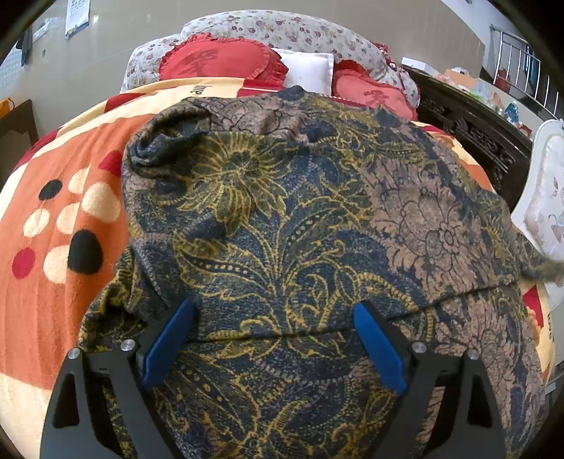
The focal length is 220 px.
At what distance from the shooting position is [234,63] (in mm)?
439

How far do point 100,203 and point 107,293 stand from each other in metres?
0.066

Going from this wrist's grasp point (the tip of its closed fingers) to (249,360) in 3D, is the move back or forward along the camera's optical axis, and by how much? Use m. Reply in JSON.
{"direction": "back", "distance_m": 0.040}

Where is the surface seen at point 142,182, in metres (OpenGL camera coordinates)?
(-0.088, 0.040, -0.124)

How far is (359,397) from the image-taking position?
3.09 inches

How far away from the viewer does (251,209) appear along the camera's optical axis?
5.28 inches

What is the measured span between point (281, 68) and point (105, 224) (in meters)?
0.627

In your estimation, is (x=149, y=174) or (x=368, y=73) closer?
(x=149, y=174)

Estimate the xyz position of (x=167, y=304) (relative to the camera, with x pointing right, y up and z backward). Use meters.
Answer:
(-0.054, -0.032, -0.098)

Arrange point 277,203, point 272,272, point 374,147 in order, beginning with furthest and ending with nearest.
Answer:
1. point 374,147
2. point 277,203
3. point 272,272

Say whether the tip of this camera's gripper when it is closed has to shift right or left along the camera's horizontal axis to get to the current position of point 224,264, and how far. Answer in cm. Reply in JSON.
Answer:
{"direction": "left", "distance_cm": 2.6}

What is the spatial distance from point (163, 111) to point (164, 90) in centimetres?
14.9

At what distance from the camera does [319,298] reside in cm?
11.1

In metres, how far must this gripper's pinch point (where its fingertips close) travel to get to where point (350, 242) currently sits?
0.061

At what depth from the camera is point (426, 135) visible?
0.227 metres

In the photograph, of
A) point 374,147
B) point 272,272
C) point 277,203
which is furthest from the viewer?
point 374,147

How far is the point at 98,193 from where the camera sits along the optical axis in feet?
0.373

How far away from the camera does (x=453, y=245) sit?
138 millimetres

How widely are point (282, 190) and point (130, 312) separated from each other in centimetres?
12.2

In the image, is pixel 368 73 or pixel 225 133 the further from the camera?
pixel 368 73

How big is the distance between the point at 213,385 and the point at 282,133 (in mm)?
182

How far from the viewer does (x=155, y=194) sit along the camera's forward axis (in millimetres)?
127

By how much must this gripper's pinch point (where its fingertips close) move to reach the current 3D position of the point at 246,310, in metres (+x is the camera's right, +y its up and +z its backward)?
(-0.013, 0.000, 0.026)

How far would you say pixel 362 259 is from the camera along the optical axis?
12.9cm

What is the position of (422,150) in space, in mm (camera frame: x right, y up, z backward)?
(170, 103, -186)

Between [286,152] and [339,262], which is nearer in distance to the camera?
[339,262]

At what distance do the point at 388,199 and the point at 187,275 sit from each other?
158 millimetres
